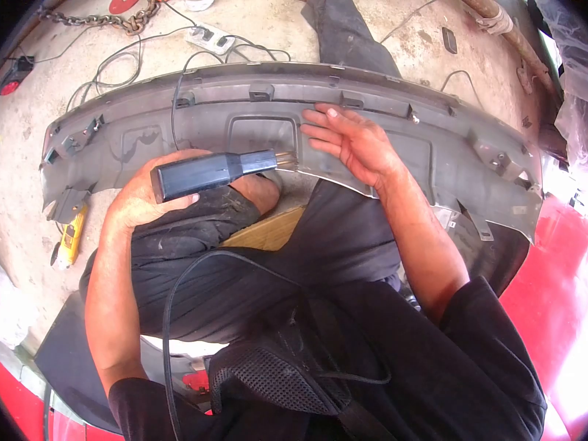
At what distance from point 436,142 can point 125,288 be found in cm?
54.6

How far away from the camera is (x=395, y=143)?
13.60 inches

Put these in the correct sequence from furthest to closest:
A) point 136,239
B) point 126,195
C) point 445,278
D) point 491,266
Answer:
point 491,266
point 136,239
point 445,278
point 126,195

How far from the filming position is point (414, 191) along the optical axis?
0.278 m

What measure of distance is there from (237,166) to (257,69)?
15.8 centimetres

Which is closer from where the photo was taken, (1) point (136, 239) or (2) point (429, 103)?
(2) point (429, 103)

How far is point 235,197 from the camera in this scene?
46.6cm

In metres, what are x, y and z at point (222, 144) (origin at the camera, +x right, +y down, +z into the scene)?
(-0.123, -0.131, 0.355)

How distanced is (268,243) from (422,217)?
13.66 inches

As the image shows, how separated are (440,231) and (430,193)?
11.0 centimetres

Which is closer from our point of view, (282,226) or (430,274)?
(430,274)

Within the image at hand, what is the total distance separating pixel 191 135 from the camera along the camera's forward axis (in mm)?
348

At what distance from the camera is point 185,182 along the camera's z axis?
0.222m

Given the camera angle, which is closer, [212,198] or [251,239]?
[212,198]

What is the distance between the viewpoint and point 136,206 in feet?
0.736

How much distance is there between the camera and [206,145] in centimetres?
35.6

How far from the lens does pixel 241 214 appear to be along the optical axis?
0.466 metres

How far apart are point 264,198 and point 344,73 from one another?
1.049 ft

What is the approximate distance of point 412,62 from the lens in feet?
1.705

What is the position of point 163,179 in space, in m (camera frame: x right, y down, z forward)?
(-0.138, -0.045, 0.207)

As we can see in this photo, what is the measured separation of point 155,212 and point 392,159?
12.39 inches

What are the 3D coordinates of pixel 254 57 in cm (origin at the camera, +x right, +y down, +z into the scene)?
(-9.7, -39.1, 42.8)

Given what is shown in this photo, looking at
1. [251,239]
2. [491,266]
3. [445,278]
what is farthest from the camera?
[491,266]
